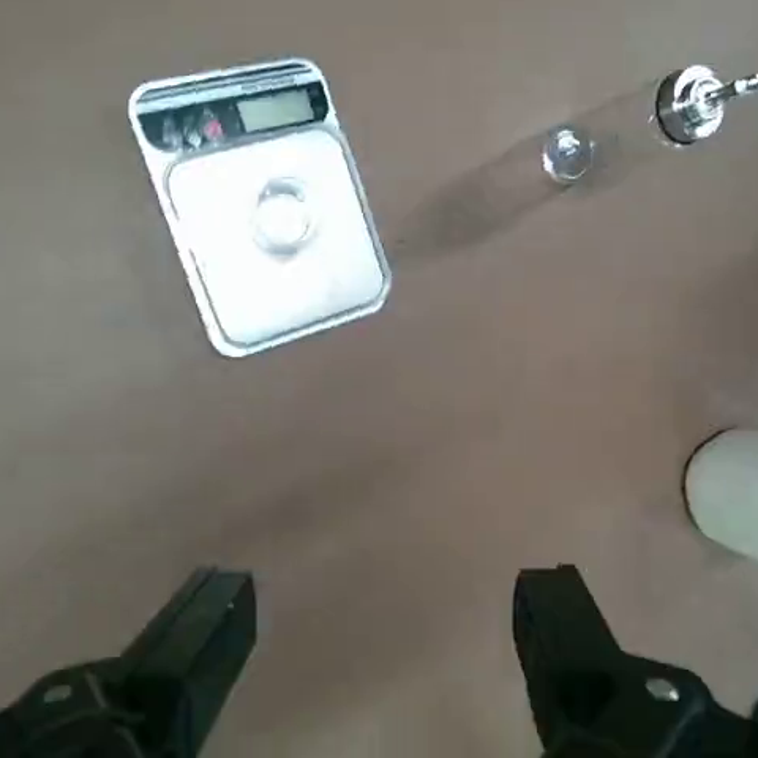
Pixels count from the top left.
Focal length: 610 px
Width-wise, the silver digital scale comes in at 0.147 m.
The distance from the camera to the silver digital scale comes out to 0.450 m.
